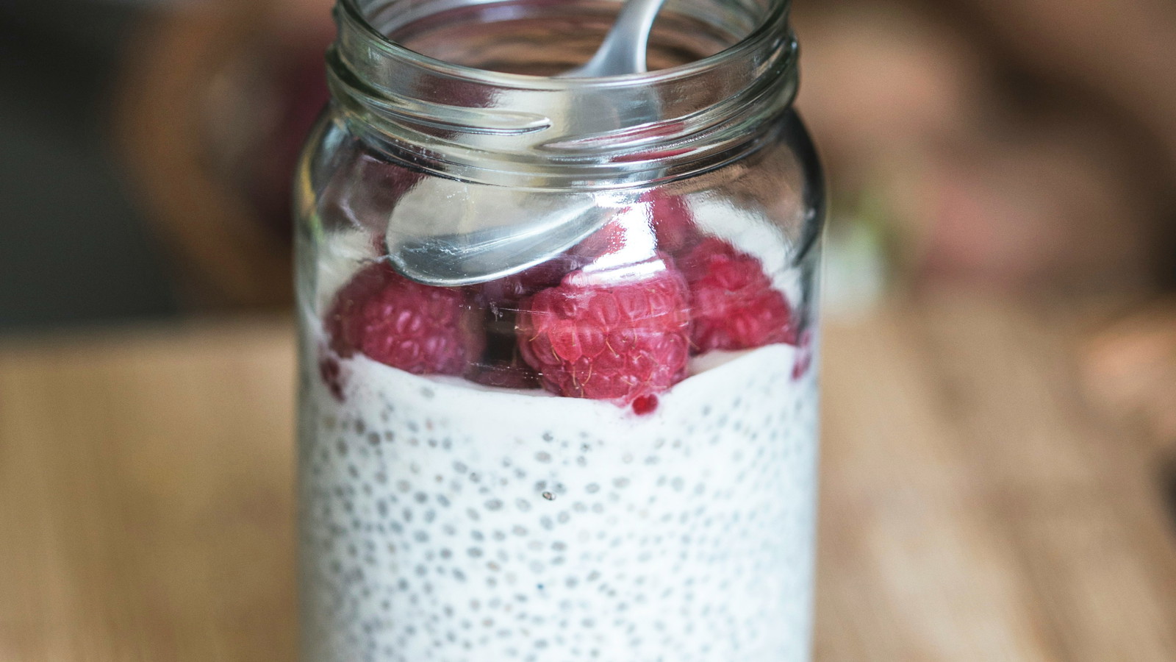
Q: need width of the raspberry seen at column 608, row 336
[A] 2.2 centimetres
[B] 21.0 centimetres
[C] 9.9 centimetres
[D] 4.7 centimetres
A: A
